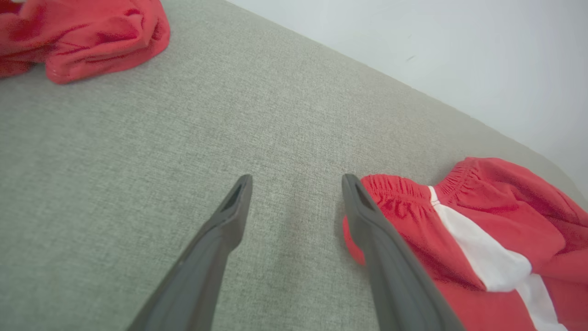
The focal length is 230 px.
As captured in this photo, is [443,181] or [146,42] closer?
[146,42]

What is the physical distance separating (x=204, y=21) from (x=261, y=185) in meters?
0.213

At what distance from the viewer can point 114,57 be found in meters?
0.155

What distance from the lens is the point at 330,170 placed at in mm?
182

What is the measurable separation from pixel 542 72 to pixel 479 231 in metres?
0.586

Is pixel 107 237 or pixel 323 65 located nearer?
pixel 107 237

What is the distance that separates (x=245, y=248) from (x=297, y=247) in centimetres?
3.3

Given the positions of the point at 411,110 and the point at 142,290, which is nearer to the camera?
the point at 142,290

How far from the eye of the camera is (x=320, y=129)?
0.203 m

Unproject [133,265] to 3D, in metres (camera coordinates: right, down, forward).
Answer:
(-0.083, 0.046, 0.111)

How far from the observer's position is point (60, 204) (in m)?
0.112

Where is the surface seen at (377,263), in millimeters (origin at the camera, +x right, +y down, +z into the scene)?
(26, 28, 72)

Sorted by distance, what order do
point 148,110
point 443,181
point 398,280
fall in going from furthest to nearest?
point 443,181
point 148,110
point 398,280

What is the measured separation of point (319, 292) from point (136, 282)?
0.327ft

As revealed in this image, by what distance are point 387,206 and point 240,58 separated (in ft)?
0.643

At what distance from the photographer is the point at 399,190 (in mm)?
175

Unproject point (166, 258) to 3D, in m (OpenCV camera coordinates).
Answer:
(-0.070, 0.044, 0.117)

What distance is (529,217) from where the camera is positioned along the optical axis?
18.4 cm

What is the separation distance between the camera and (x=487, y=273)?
14.8 cm

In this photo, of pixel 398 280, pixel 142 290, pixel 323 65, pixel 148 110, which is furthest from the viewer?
pixel 323 65

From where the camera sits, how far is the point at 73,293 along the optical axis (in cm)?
9.9

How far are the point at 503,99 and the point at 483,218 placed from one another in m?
0.552

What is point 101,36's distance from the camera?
0.465 ft
